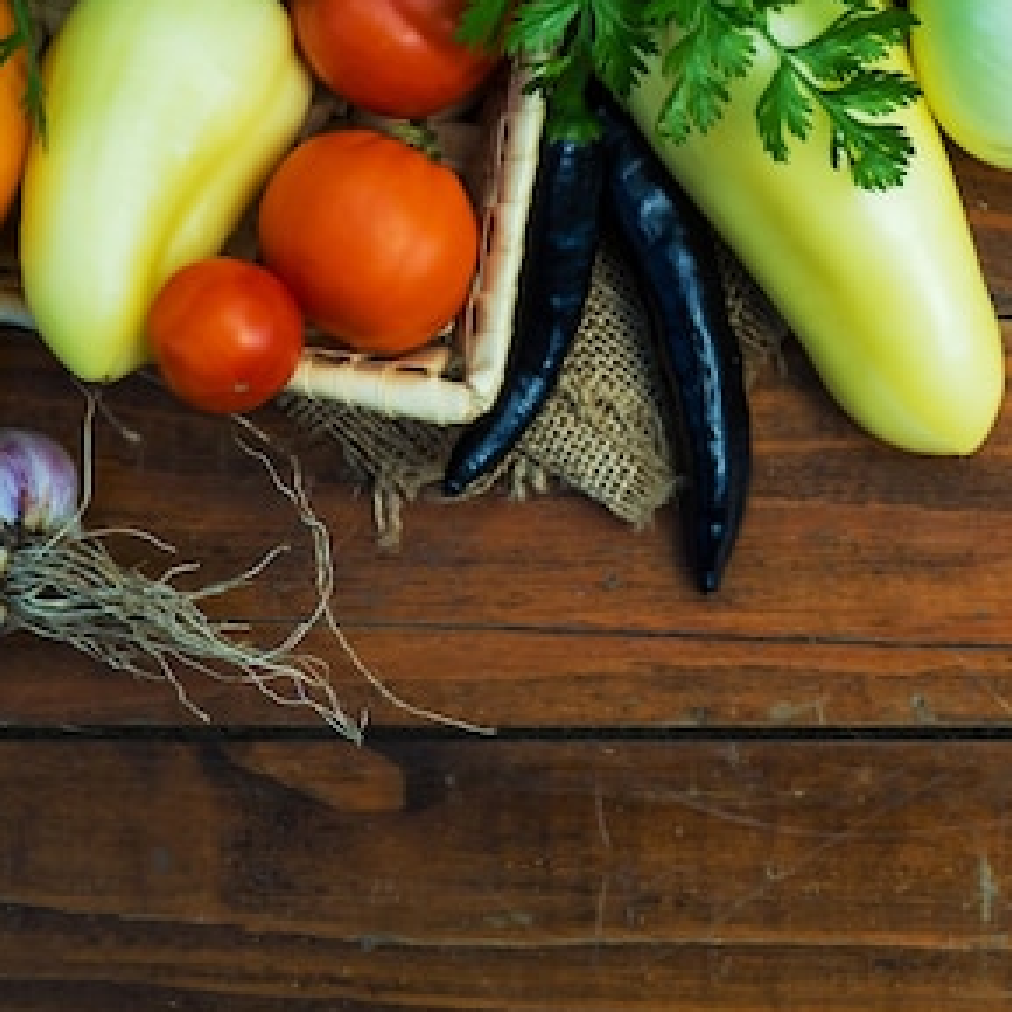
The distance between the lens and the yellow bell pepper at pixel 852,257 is 63.7 centimeters.
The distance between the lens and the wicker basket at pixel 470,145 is 64.6 centimeters.
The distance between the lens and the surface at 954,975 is 66.0 centimeters.
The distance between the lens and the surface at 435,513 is 66.6 centimeters.
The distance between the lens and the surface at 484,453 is 65.0 centimeters.
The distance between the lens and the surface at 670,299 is 64.9 centimeters.
